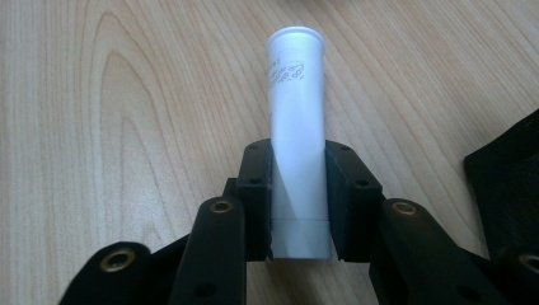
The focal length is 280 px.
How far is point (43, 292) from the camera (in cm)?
9.3
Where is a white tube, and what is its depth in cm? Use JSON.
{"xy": [295, 115], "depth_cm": 9.6}
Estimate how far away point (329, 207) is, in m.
0.089
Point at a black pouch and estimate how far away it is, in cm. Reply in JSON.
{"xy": [507, 172], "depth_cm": 10.3}
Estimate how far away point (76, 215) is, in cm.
10.3
